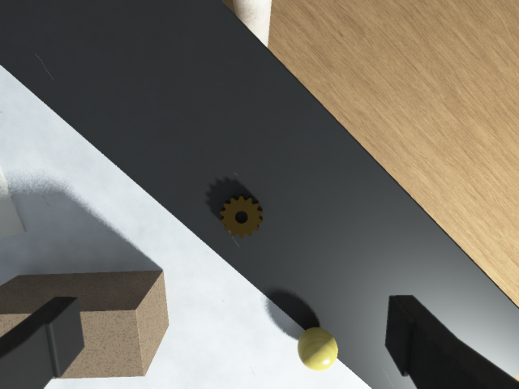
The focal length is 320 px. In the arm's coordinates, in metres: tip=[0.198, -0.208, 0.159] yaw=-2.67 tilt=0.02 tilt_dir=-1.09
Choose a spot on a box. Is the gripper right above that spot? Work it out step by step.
Box: at (107, 316)
Where the gripper would land: (251, 198)
Gap right in the image: about -0.121 m
Gap up in the image: about -0.088 m
Image right, in the arm's axes = (cos(yaw), sin(yaw)) = (cos(-2.67), sin(-2.67)) = (-0.891, -0.454)
Image up, in the arm's axes = (-sin(yaw), cos(yaw)) = (0.454, -0.891)
Move = gap right * image right + gap up * image up = -0.121 * (-0.891, -0.454) + (-0.088) * (0.454, -0.891) = (0.068, 0.133) m
Target = tip + move = (0.198, -0.208) + (0.068, 0.133) = (0.266, -0.075) m
Distance to move = sqrt(0.068^2 + 0.133^2) = 0.149 m
Lined up (within 0.02 m)? 0.149 >= 0.02, so no
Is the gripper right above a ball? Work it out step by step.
Ball: at (317, 349)
Where the gripper would land: (251, 198)
Gap right in the image: about 0.068 m
Gap up in the image: about -0.151 m
Image right, in the arm's axes = (cos(yaw), sin(yaw)) = (cos(-2.67), sin(-2.67)) = (-0.891, -0.454)
Image up, in the arm's axes = (-sin(yaw), cos(yaw)) = (0.454, -0.891)
Move = gap right * image right + gap up * image up = 0.068 * (-0.891, -0.454) + (-0.151) * (0.454, -0.891) = (-0.129, 0.104) m
Target = tip + move = (0.198, -0.208) + (-0.129, 0.104) = (0.069, -0.104) m
Distance to move = sqrt((-0.129)^2 + 0.104^2) = 0.166 m
Lined up (within 0.02 m)? 0.166 >= 0.02, so no
